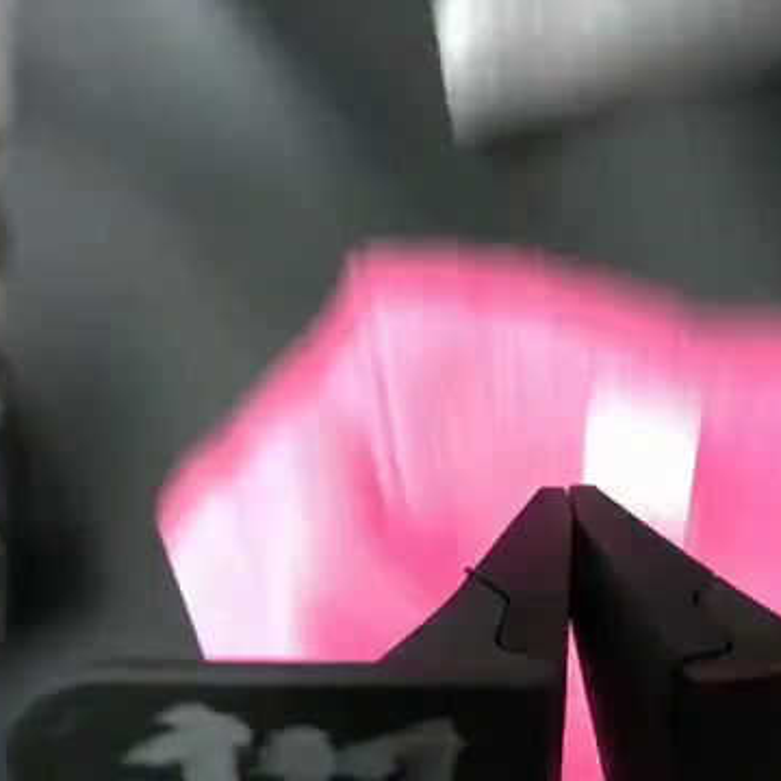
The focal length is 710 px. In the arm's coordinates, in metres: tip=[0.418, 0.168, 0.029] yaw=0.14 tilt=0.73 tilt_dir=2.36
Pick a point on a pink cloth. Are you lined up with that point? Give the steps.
Pink cloth: pixel (775, 478)
Spot straight below the gripper: (642, 519)
Offset right in the image ~ 0.026 m
Offset up in the image ~ 0.007 m
Image right, in the arm's axes = (cos(yaw), sin(yaw)) = (cos(0.14), sin(0.14)) = (0.990, 0.140)
Image up, in the arm's axes = (-sin(yaw), cos(yaw)) = (-0.140, 0.990)
Move = offset right * image right + offset up * image up = 0.026 * (0.990, 0.140) + 0.007 * (-0.140, 0.990) = (0.025, 0.011) m
Target = tip + move = (0.418, 0.168) + (0.025, 0.011) = (0.443, 0.179) m
Distance to move = sqrt(0.025**2 + 0.011**2) = 0.027 m
Lined up (within 0.02 m)? 0.027 >= 0.02, so no
